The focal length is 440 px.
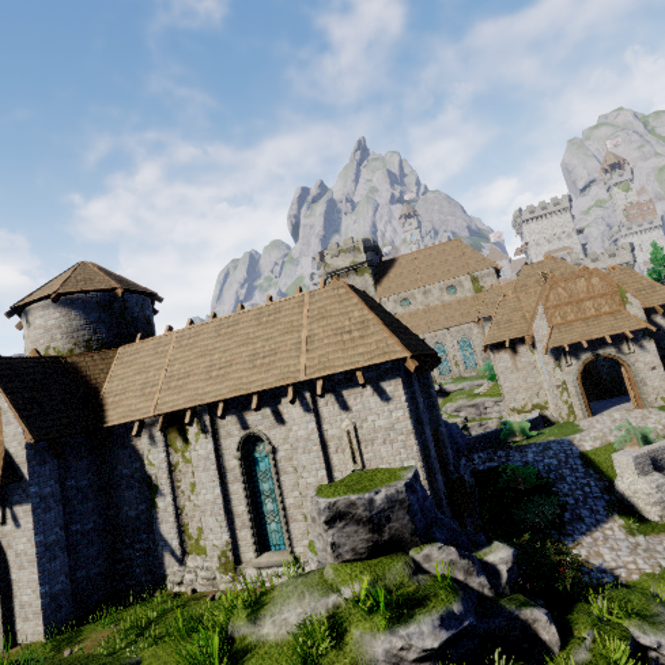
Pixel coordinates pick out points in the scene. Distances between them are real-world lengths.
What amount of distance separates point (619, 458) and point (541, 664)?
11637mm

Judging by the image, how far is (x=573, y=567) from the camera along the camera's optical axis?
1231 centimetres

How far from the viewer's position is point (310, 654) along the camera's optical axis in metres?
8.46

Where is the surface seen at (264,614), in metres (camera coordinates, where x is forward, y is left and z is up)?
(9.61, 1.43, -5.96)

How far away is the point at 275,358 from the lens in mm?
14976

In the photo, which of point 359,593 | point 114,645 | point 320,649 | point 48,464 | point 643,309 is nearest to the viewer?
point 320,649

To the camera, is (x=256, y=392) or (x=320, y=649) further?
(x=256, y=392)

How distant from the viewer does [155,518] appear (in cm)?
1600

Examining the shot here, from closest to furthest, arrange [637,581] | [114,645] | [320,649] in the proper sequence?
[320,649] < [114,645] < [637,581]

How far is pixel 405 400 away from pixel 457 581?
15.8ft

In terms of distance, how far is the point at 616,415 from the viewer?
1038 inches

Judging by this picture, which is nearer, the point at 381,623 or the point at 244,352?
the point at 381,623

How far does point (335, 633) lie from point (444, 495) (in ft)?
20.3

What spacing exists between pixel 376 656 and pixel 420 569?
2.35 m

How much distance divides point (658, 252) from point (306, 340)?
38035 mm

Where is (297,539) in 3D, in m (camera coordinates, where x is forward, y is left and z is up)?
(14.40, 1.12, -6.63)

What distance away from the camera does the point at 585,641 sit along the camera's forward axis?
10.2 metres

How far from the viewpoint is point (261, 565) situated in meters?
14.6

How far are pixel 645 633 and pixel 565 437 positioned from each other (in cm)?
1496

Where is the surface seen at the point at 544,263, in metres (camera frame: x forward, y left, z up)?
(38.06, -18.90, 6.17)

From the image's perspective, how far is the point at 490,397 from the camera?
1424 inches

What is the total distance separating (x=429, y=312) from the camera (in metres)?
52.7
